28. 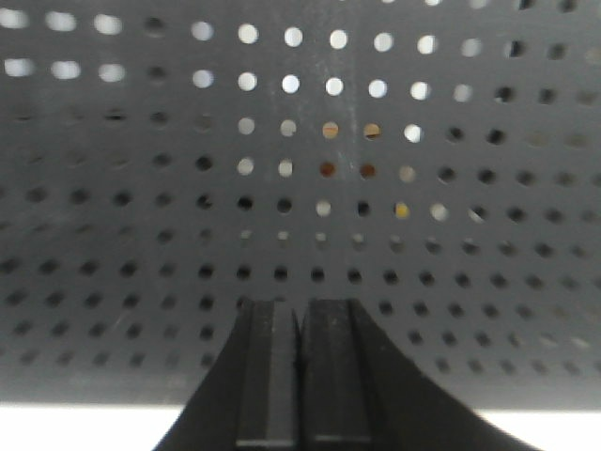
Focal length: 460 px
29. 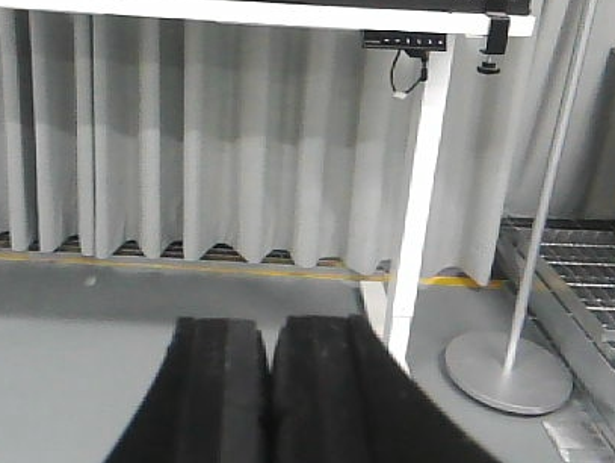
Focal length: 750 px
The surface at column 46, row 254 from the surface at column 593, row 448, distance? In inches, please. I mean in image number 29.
54.8
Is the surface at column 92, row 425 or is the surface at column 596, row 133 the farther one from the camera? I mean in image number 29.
surface at column 596, row 133
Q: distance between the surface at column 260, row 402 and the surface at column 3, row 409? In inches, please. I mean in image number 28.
8.3
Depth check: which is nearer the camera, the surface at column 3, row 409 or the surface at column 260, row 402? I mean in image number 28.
surface at column 260, row 402
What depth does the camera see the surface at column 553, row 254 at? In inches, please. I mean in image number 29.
75.2
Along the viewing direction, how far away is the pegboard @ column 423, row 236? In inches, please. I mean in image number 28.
7.7
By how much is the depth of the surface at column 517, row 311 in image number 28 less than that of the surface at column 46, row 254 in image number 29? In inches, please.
70.5
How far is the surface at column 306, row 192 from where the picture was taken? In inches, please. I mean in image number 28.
7.3
